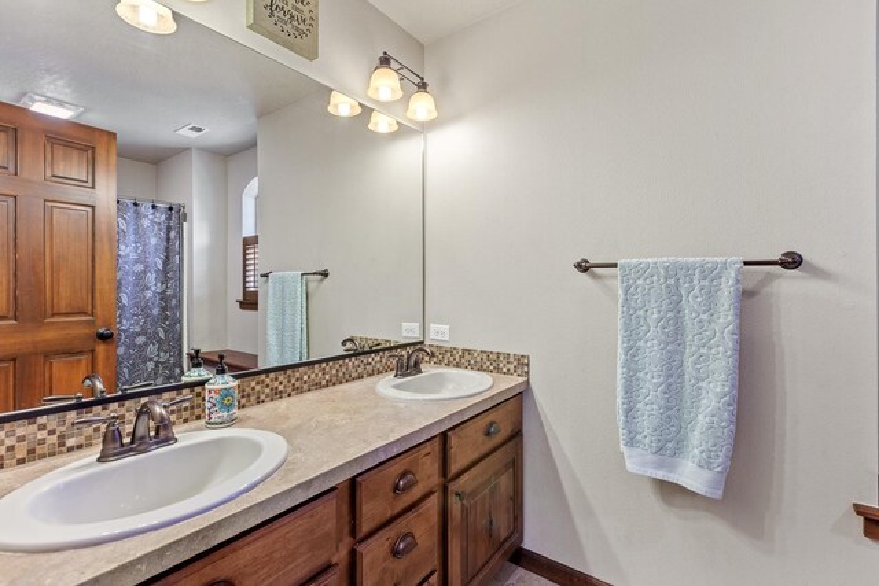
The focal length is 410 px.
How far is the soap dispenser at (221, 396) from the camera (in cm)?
121.4
